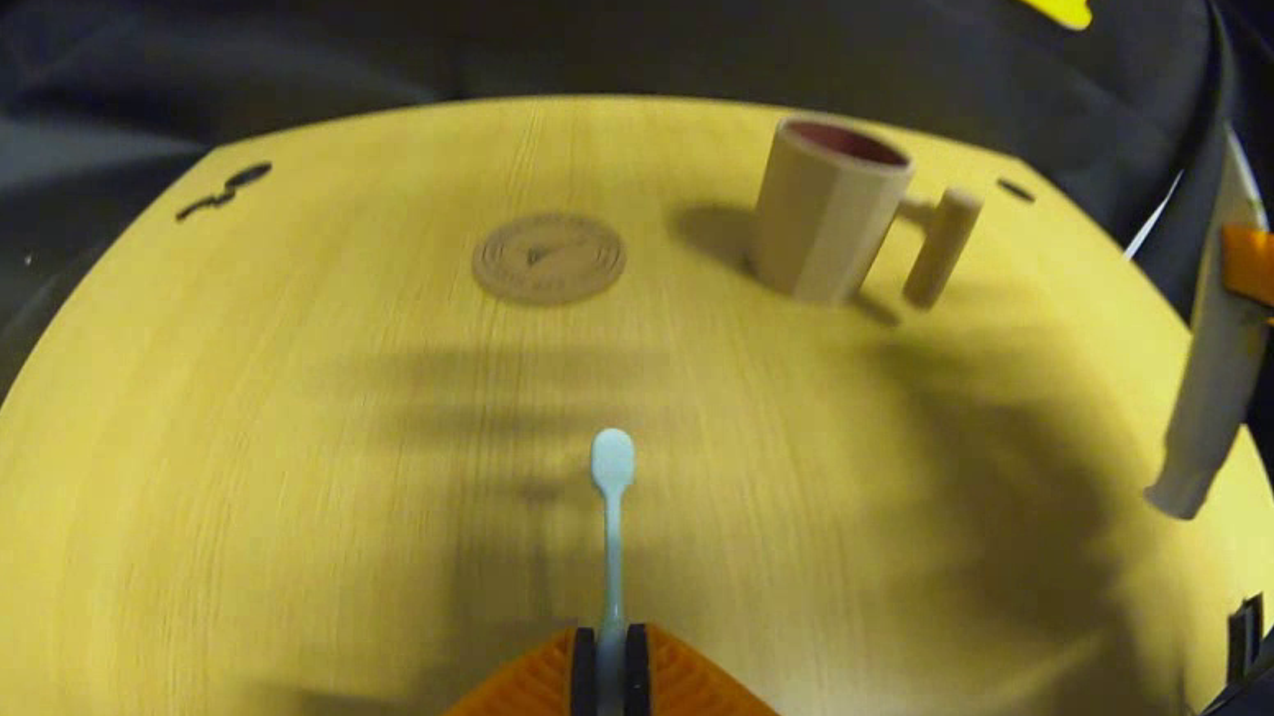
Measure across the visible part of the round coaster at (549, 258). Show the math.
True span: about 9.4 cm
Edges: (473, 261), (624, 261)
Apparent span = 624 - 473 = 151 px
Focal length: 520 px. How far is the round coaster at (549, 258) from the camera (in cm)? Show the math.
Distance = focal length * true span / apparent span = 520 * 9.4 / 151 = 32.4 cm
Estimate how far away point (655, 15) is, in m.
0.400
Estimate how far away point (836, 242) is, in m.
0.257
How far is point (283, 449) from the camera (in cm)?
21.6
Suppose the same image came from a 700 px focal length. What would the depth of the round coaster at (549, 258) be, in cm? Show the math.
Distance = focal length * true span / apparent span = 700 * 9.4 / 151 = 43.6 cm
